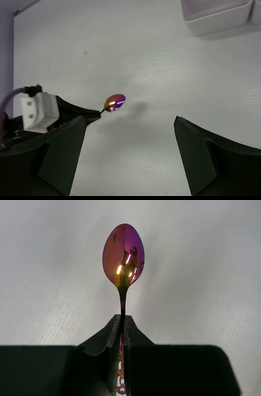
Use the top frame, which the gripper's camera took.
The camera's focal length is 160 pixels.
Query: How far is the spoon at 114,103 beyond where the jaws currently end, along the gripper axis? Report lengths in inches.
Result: about 5.1 inches
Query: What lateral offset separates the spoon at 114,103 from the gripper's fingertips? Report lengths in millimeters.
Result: left by 31 millimeters
